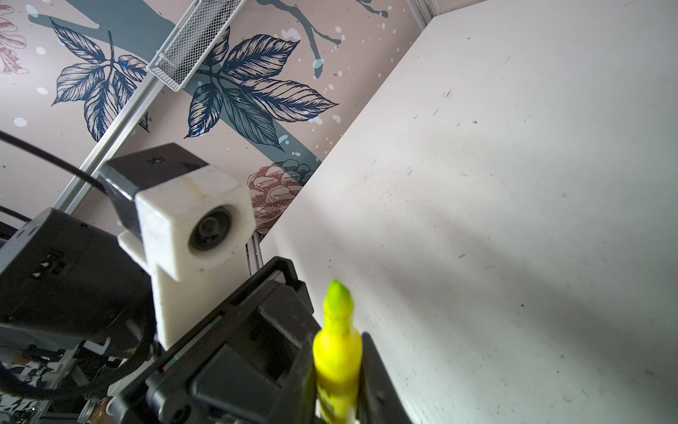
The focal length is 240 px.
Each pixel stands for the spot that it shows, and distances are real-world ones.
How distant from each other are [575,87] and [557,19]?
0.451ft

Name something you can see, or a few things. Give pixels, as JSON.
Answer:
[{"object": "white wire basket", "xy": [198, 40]}]

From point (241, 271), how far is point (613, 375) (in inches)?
9.95

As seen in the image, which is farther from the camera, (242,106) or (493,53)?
(242,106)

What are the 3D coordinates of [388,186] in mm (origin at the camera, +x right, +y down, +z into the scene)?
(85, -35, 403)

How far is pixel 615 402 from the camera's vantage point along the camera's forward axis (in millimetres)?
154

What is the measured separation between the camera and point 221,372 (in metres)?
0.101

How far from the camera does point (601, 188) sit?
211 millimetres

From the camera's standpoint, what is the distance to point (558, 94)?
0.279m

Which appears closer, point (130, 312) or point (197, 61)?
point (130, 312)

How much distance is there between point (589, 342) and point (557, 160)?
0.530ft

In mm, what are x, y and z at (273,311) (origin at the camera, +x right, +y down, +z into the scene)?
(-35, 52, 127)

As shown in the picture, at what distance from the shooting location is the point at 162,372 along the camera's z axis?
10.4 cm

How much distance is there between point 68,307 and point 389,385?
0.168 m

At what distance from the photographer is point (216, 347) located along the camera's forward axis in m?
0.110

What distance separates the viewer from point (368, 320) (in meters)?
0.306

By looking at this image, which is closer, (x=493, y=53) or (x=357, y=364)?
(x=357, y=364)

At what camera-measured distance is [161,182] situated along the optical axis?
8.3 centimetres
